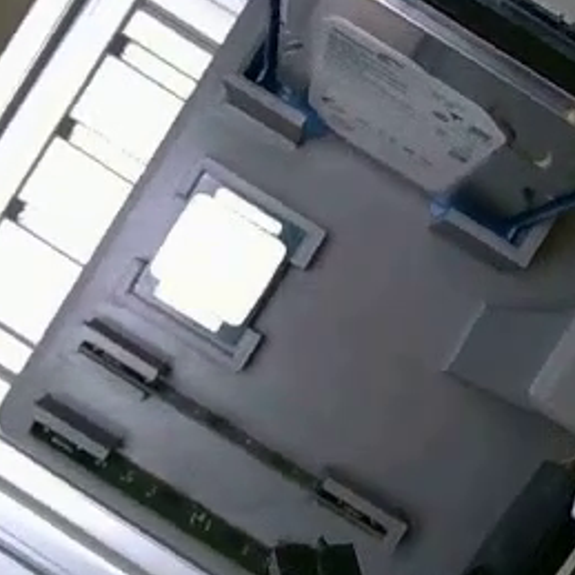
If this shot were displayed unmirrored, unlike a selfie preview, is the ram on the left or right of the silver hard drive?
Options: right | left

left

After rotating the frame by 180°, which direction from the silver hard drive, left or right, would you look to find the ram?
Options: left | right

right

